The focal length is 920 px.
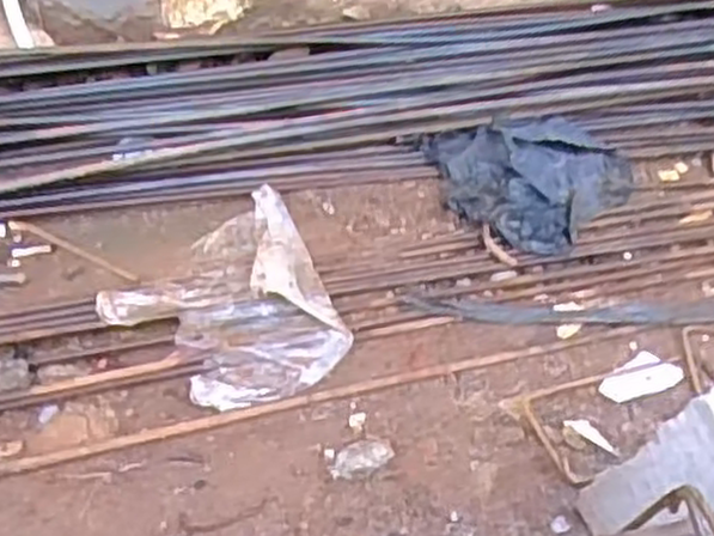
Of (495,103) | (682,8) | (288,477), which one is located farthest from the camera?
(682,8)

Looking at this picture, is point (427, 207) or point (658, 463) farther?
point (427, 207)

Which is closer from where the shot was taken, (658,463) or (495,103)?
(658,463)

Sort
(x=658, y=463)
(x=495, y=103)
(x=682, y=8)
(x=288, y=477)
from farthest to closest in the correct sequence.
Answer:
(x=682, y=8), (x=495, y=103), (x=288, y=477), (x=658, y=463)

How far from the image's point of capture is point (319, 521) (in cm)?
69.8

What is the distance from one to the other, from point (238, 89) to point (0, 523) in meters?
0.547

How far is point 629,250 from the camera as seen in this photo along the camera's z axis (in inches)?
36.98

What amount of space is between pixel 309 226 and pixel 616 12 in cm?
55.4

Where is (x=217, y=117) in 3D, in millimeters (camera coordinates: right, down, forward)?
(-154, -165, 1005)

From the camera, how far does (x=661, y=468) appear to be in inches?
23.63

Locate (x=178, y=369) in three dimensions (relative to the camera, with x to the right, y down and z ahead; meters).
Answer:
(-0.154, 0.087, 0.789)

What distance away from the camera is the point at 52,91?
100.4 centimetres

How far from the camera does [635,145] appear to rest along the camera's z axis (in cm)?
104.2

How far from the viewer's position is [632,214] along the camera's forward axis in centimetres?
97.5

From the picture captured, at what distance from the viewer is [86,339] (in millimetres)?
807

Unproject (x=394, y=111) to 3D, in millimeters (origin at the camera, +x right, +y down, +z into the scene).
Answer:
(42, -176, 1031)

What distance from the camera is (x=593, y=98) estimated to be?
1060mm

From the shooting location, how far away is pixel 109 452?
2.383 feet

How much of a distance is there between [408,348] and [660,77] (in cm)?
53.3

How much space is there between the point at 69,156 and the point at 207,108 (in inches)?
6.30

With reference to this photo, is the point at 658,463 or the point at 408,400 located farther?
the point at 408,400

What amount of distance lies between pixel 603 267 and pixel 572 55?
29.9 centimetres

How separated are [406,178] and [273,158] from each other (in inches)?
5.61
